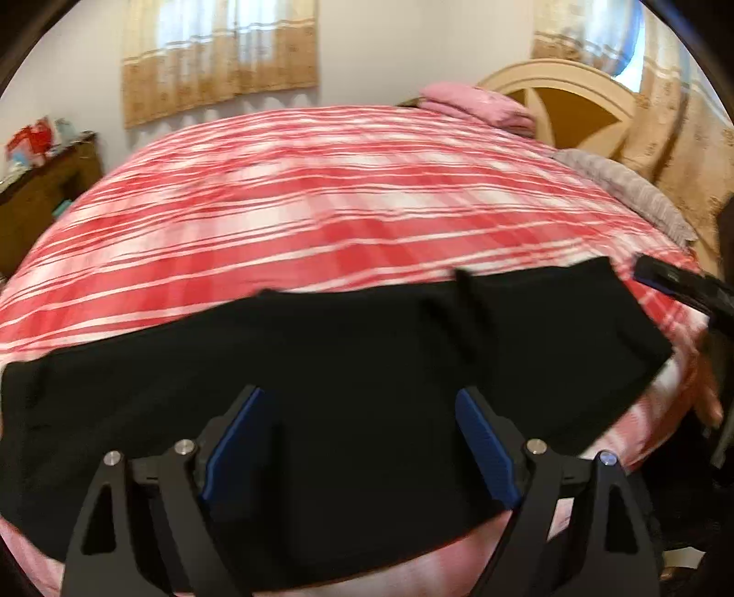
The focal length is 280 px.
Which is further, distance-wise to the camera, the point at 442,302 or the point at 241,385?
the point at 442,302

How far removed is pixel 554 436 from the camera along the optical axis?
4.73 inches

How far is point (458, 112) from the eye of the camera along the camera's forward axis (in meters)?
1.054

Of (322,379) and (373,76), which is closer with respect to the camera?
(322,379)

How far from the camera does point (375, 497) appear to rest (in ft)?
0.333

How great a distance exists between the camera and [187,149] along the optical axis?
1.755ft

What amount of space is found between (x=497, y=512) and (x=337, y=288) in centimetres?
17.5

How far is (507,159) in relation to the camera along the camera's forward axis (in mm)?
564

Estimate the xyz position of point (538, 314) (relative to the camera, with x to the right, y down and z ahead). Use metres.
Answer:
(0.132, 0.001, 0.176)

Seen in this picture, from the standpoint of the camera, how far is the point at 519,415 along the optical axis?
130mm

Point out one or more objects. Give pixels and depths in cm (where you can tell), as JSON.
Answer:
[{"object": "pants", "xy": [321, 367], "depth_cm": 14.4}, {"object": "plaid bed", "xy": [321, 206], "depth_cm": 28.6}, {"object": "headboard", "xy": [578, 101]}]

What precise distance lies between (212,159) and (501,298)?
0.555 m

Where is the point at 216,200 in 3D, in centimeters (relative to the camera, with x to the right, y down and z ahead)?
(-17.9, -14.3, 30.4)

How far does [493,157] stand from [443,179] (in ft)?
1.025

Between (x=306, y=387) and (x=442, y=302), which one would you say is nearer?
(x=306, y=387)

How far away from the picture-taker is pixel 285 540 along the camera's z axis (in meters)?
0.085

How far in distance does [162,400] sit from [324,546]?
0.357 ft

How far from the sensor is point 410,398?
13.5 centimetres
